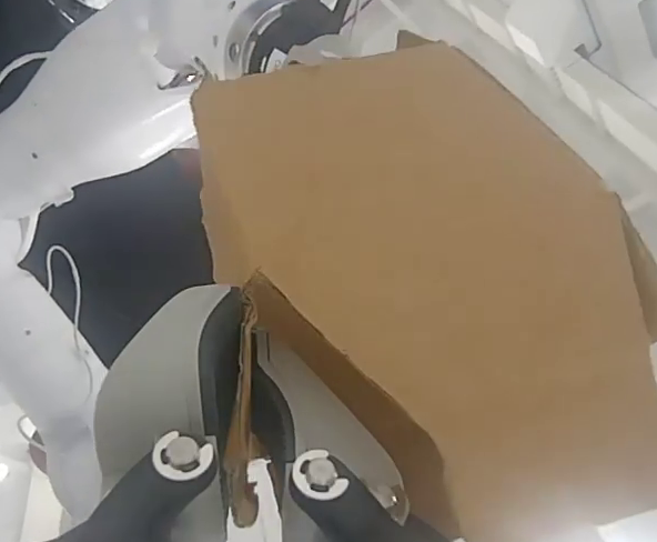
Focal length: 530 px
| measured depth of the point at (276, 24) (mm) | 347 |
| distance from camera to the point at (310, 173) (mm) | 133 |
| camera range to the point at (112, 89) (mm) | 426 |
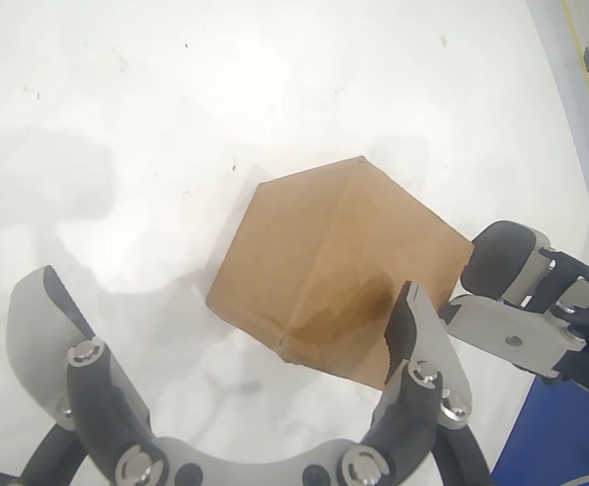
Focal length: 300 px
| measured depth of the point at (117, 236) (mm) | 138 |
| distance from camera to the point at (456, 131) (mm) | 300 |
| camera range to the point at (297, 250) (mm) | 124 |
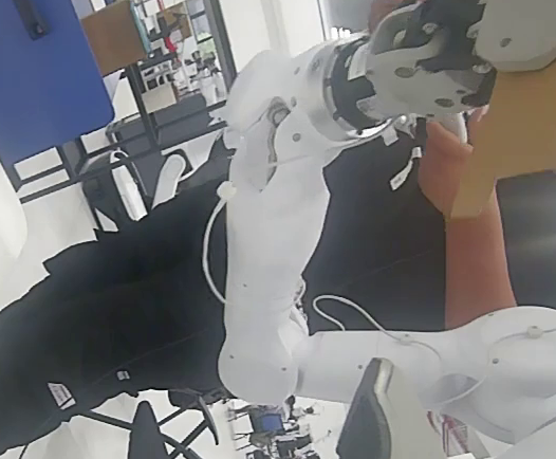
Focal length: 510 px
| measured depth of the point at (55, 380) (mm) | 821 |
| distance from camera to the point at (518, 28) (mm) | 314 |
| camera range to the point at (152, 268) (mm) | 871 |
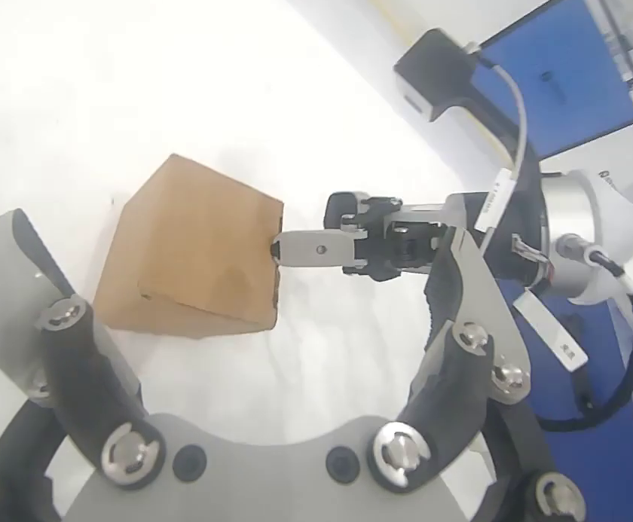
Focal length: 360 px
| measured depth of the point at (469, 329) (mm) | 90 |
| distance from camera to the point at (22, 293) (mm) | 76 |
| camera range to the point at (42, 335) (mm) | 74 |
